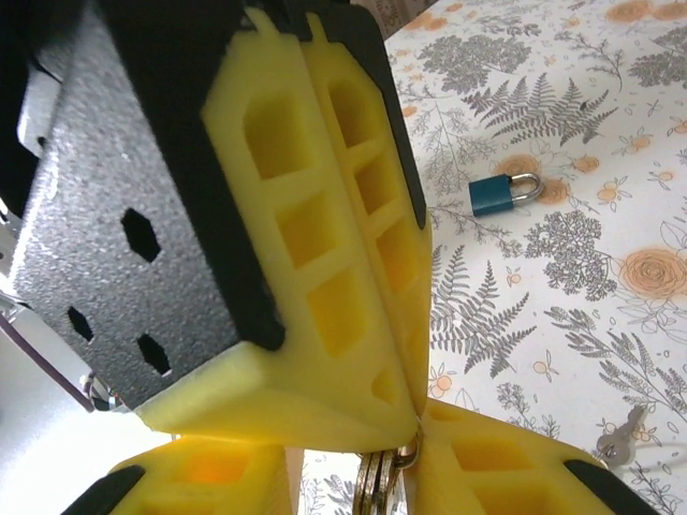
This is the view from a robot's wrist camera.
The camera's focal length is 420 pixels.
1. How far is the key at (x=614, y=445) from the fingertips, broken down into sideways, up-down and forward-back, in mm?
158 right / 133 down / 104 forward
2. Should the end effector go left or right so it's aligned with the small blue padlock?
right
3. What forward advance puts the fingertips level with the small blue padlock, in mm? Number only.
284
